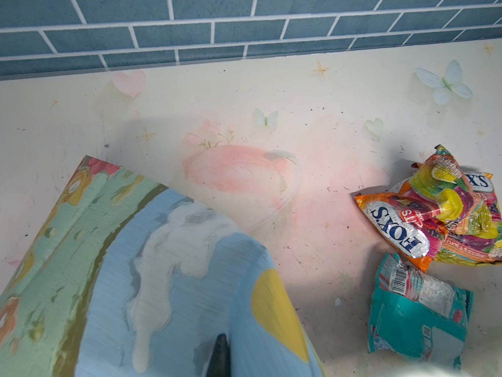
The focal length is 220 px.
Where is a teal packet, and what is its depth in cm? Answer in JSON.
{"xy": [420, 311], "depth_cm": 29.4}
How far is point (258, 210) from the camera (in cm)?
34.3
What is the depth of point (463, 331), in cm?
30.7
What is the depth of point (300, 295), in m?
0.32
